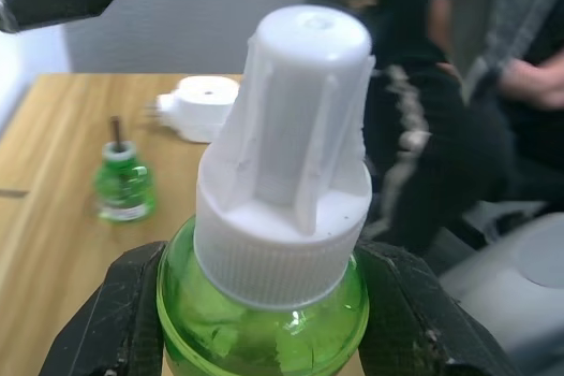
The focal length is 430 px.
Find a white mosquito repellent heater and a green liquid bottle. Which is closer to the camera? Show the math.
White mosquito repellent heater: pixel (199, 105), depth ~ 37.2 cm
Green liquid bottle: pixel (258, 345), depth ~ 6.9 cm
Comparison: 6.9 < 37.2
Answer: green liquid bottle
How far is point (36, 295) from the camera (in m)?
0.250
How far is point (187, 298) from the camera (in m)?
0.073
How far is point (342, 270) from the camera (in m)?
0.067
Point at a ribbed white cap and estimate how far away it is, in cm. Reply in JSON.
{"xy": [292, 173], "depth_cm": 5.6}
